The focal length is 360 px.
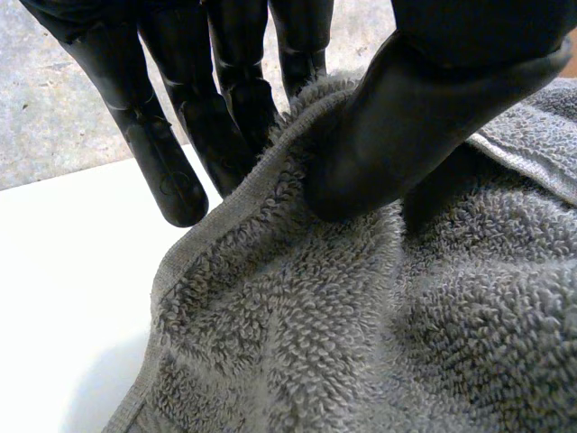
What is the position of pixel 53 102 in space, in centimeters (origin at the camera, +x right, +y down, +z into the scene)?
(-32.5, -16.1, 48.3)

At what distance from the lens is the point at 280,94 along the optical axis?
2.227 ft

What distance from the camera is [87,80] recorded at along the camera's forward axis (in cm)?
49.8

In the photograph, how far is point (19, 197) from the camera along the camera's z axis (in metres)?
0.45

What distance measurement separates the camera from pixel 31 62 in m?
0.46

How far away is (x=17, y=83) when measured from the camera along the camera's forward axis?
456mm

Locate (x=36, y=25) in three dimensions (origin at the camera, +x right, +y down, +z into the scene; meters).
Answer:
(-0.325, -0.249, 0.451)

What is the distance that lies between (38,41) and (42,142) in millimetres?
129

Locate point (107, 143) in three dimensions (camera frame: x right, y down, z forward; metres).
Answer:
(-0.276, -0.115, 0.535)

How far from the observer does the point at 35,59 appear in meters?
0.46

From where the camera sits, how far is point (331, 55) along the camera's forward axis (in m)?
0.72

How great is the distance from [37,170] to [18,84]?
0.11 meters

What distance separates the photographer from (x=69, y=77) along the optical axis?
1.592ft

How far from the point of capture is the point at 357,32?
744 mm
